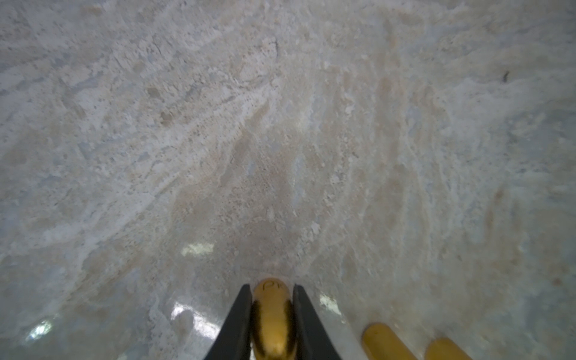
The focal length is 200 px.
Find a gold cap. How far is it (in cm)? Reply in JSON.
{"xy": [271, 318], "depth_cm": 7.6}
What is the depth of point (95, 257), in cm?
9.9
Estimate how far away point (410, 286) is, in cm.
10.8
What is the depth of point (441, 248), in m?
0.11
